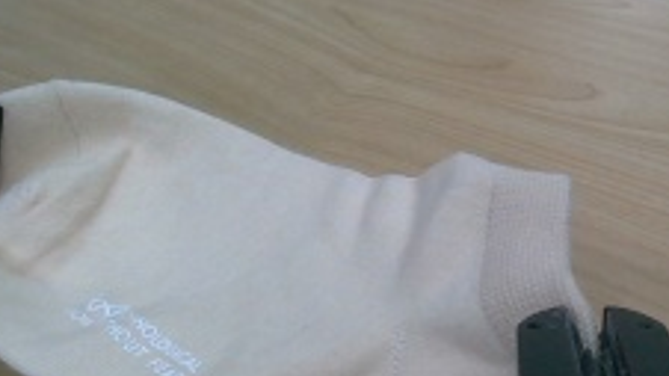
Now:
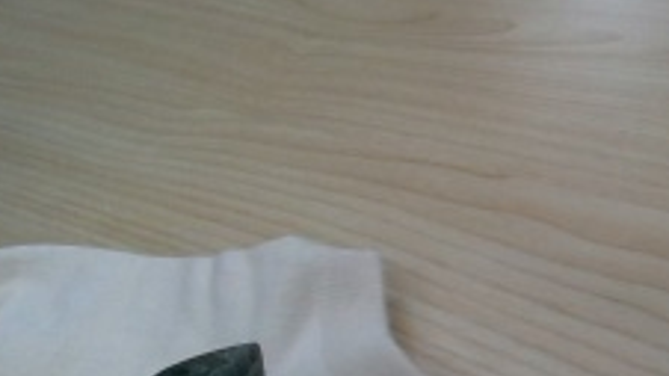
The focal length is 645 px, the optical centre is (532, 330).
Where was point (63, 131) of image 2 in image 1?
hidden
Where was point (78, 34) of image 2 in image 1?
[93, 24]
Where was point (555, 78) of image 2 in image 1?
[645, 176]
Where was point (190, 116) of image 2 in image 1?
hidden
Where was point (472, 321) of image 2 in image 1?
out of view
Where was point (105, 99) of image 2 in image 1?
hidden
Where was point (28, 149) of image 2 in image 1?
hidden
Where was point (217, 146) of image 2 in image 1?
hidden
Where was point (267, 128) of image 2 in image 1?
hidden
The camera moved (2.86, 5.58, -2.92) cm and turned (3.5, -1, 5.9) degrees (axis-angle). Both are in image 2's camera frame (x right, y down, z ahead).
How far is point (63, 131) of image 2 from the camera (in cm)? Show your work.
In image 1: hidden, so can't triangulate
Depth ≈ 28.5 cm
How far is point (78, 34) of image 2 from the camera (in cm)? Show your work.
In image 1: (93, 24)
Lens distortion: small
Corrected for the turn = (93, 24) rotated by (-3.5, 1, -5.9) degrees = (94, 118)
Disparity in y = 118 - 34 = 84 px
Pixels from centre = 118 - 330 = -212 px
Depth = (focal length * move down - pixels from centre * move ahead) / disparity = (645 * 5.58 - (-212) * (-2.92)) / 84 = (3599.1 - 619.04) / 84 = 2980.06 / 84 = 35.5 cm
